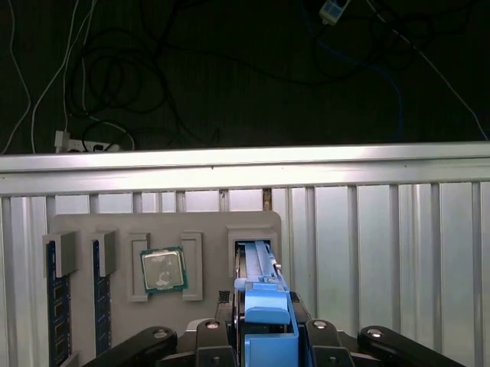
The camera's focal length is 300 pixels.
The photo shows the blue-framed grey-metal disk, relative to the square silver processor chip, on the right.
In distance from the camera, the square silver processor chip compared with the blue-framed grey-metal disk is farther.
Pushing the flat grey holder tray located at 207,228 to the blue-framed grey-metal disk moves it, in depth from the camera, closer
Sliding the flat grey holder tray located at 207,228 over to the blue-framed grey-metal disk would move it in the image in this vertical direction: down.
